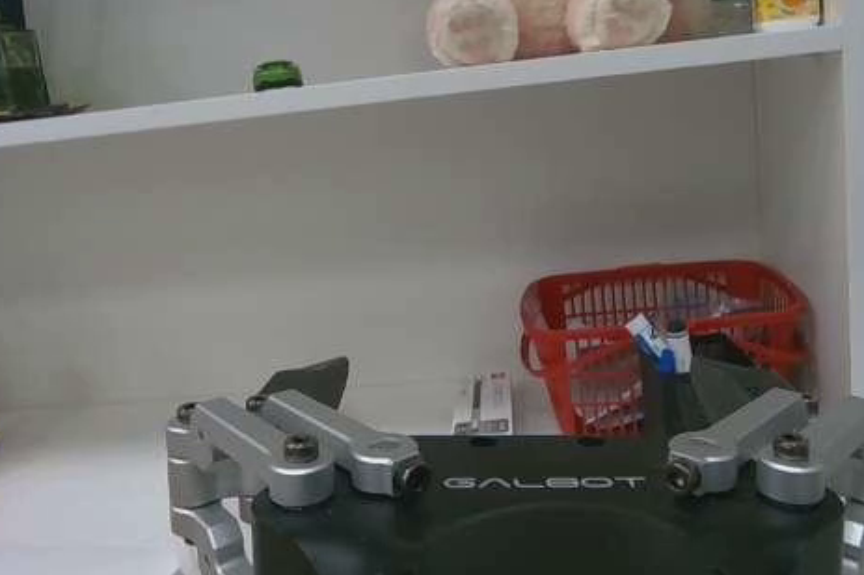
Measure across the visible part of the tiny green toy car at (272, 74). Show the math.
Physical span ≈ 3.9 cm
Opposite edges: (252, 78), (300, 71)
Span in the image = √((300 - 252)² + (78 - 71)²) = 49 px
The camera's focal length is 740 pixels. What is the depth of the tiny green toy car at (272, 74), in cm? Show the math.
Distance = focal length · physical span / span in the image = 740 · 3.9 / 49 = 58.9 cm
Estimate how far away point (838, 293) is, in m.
0.57
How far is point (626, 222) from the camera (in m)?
0.79
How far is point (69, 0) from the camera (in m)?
0.80
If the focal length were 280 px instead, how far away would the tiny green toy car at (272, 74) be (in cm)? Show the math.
Distance = focal length · physical span / span in the image = 280 · 3.9 / 49 = 22.3 cm
